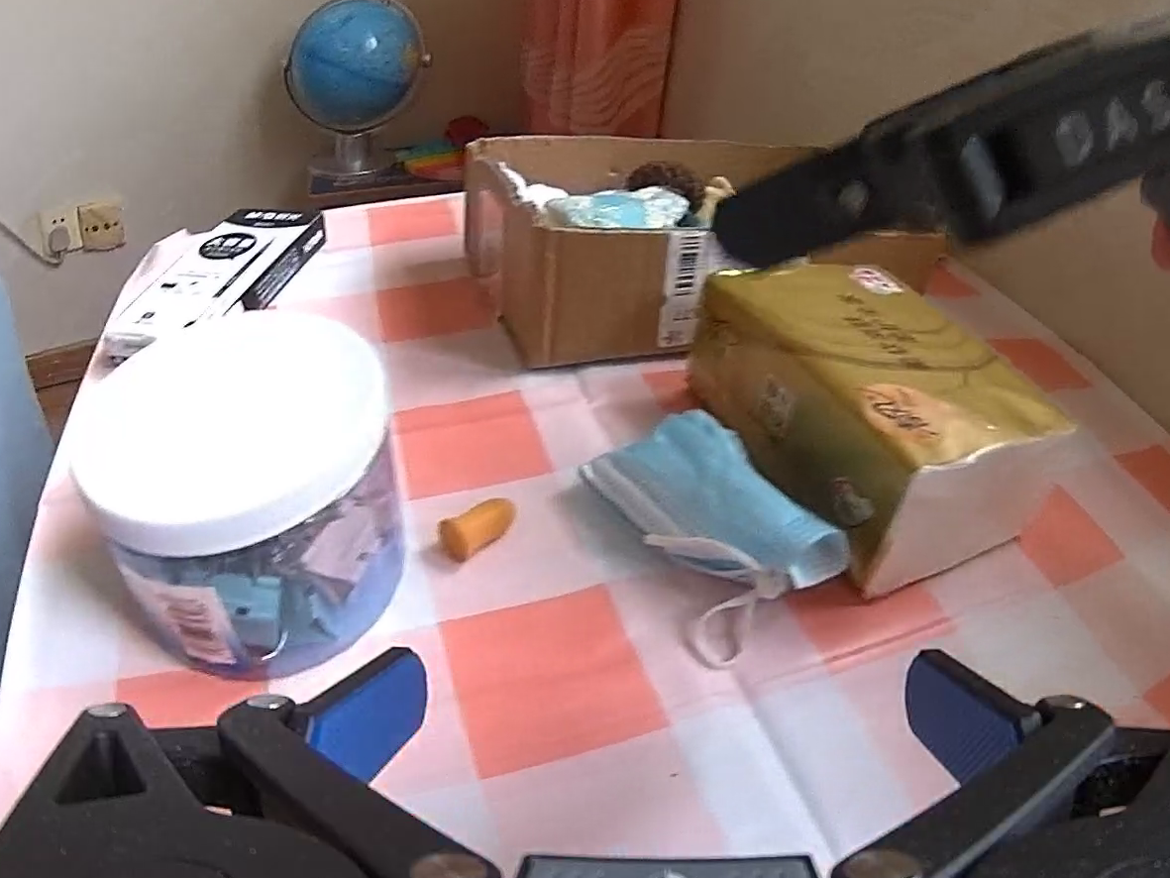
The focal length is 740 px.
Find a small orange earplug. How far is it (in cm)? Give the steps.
Location: (476, 527)
Opposite edges: (437, 547), (516, 513)
Size in the image = √((516 − 437)² + (547 − 513)²) = 86 px
Real size ≈ 2.9 cm
Distance from the camera = focal length × real size ÷ size in the image = 740 × 2.9 ÷ 86 = 25.0 cm
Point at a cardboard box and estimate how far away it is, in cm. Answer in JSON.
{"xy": [615, 301], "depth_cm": 30.6}
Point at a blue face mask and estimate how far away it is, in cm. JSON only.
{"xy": [714, 497], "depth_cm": 23.0}
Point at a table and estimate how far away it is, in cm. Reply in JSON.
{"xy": [575, 688], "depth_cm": 20.6}
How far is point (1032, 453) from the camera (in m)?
0.236
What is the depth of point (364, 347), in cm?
20.5
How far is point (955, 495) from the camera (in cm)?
22.5
